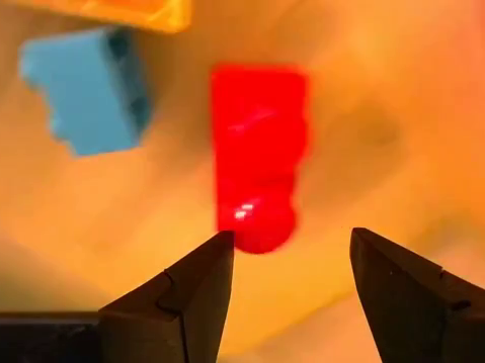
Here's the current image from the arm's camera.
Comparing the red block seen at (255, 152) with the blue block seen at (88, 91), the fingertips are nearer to the red block.
